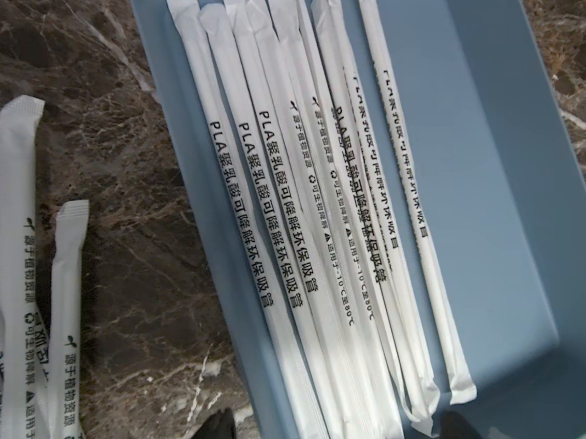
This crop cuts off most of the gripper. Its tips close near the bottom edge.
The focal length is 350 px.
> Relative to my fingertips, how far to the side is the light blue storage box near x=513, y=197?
right 11.4 centimeters
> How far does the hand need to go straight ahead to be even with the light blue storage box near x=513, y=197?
13.7 centimeters
